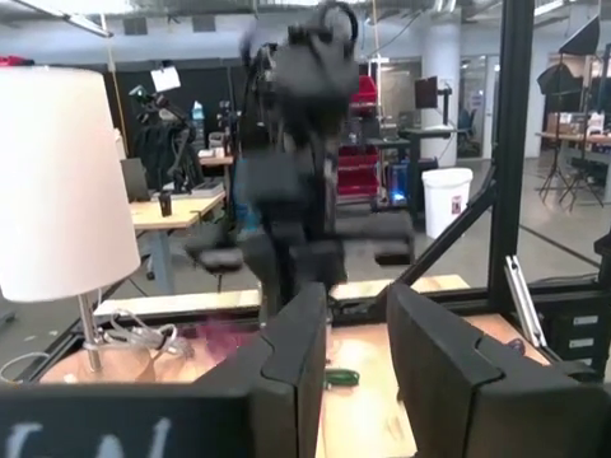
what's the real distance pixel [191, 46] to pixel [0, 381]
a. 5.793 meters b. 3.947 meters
b
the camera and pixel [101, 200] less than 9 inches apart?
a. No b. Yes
a
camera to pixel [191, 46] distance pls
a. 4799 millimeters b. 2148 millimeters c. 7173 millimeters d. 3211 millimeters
a
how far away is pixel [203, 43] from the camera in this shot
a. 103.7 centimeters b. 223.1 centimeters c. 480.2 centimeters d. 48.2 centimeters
c
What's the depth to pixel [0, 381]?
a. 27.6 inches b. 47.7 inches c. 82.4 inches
c
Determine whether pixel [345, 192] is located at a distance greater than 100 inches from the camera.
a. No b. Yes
b
